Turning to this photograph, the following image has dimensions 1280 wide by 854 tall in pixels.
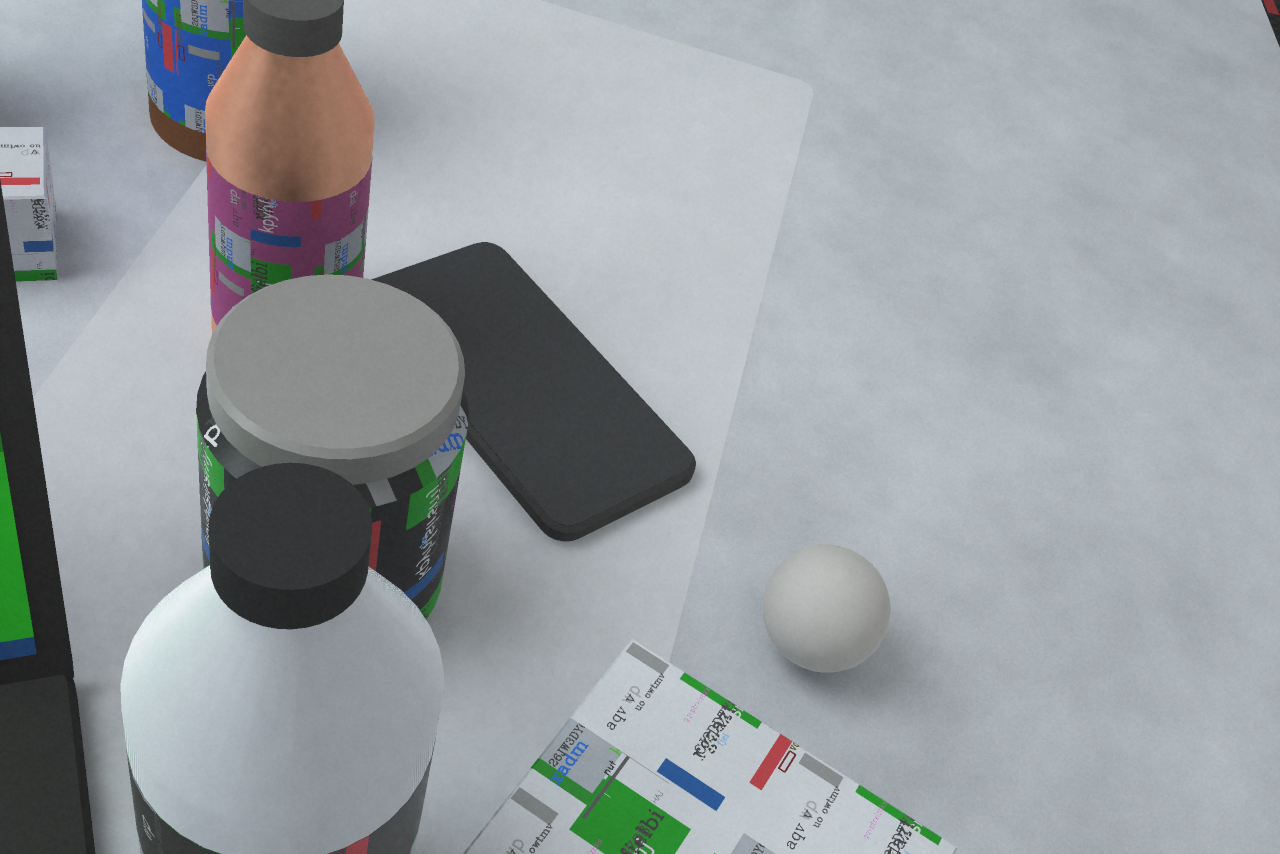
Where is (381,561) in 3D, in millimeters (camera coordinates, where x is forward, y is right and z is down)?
(415, -75, 39)

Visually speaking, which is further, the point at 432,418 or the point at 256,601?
the point at 432,418

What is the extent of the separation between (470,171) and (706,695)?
11.77 inches

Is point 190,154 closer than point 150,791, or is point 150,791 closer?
point 150,791

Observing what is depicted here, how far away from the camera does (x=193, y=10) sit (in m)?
0.549

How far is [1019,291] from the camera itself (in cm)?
65.3

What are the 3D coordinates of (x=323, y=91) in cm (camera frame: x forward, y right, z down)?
(44.9, -9.9, -10.5)

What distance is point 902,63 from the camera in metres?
0.762

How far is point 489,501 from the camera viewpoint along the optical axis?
1.681ft

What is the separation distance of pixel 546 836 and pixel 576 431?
183mm

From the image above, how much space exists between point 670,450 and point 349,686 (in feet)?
0.859

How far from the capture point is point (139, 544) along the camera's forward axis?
18.57 inches

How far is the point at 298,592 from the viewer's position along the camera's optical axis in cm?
26.2

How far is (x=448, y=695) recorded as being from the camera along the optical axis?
1.501 ft

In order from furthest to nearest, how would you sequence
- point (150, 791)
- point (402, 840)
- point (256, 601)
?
point (402, 840) > point (150, 791) > point (256, 601)

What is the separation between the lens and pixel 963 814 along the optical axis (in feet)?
1.529

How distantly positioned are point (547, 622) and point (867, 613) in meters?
0.107
